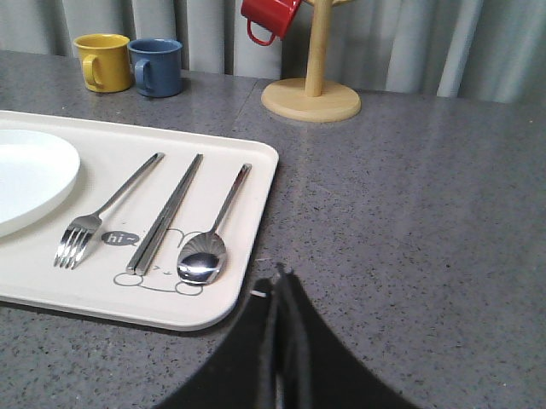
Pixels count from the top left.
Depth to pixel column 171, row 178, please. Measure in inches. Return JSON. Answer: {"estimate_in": 17.2}
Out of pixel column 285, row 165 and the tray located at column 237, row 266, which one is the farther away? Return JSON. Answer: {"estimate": "pixel column 285, row 165"}
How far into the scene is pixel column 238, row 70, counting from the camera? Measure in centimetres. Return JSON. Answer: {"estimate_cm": 72.3}
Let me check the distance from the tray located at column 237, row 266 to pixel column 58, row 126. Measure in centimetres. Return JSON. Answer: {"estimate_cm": 32.5}
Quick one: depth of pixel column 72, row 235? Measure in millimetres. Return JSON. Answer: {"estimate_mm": 338}
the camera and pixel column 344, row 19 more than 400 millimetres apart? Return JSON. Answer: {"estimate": true}
